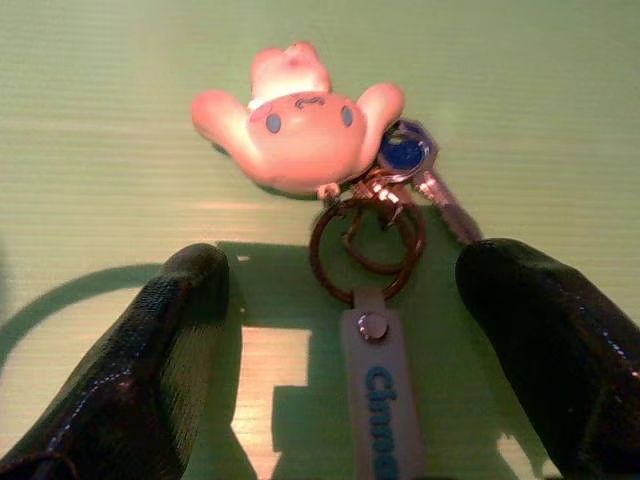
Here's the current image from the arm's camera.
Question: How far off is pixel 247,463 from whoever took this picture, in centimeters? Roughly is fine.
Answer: ~9 centimeters

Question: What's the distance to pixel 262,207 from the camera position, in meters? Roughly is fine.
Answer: ~0.11 meters

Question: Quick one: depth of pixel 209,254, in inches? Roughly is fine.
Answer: ~4 inches

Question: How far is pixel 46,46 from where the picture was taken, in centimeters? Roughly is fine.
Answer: ~12 centimeters

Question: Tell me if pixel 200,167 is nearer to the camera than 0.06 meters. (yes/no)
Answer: no

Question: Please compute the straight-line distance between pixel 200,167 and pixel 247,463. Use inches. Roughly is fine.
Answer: ~3 inches

